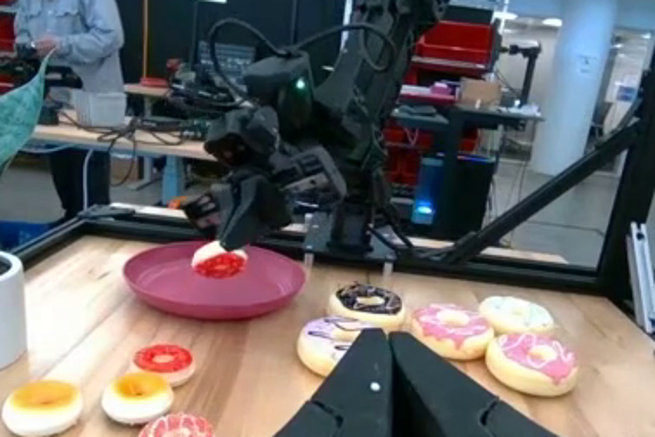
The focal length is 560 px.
Tell me the distance from the camera to the donut at [531, 361]. Report lengths in metres. Roughly is fine. Tell me briefly.
Answer:
Approximately 0.49 m.
Determine whether the donut at [531, 361] is narrower than 0.061 m. True or false?
Answer:
False.
